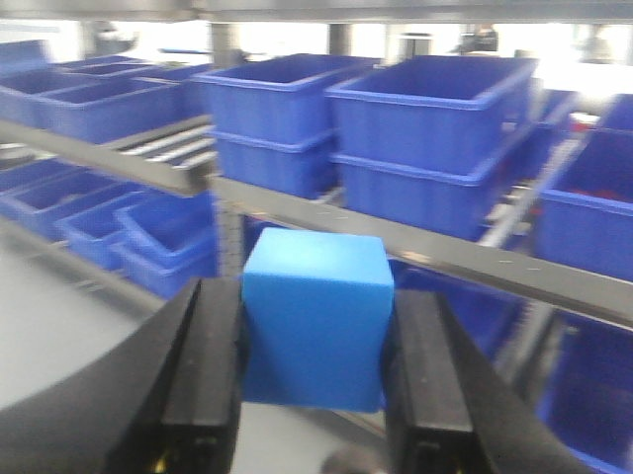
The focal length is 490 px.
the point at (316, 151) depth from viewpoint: 1190 mm.
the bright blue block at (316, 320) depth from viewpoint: 106 mm.
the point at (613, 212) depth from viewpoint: 842 mm.
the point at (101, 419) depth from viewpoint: 63 mm.
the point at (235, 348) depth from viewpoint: 91 mm.
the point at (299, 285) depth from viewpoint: 103 mm.
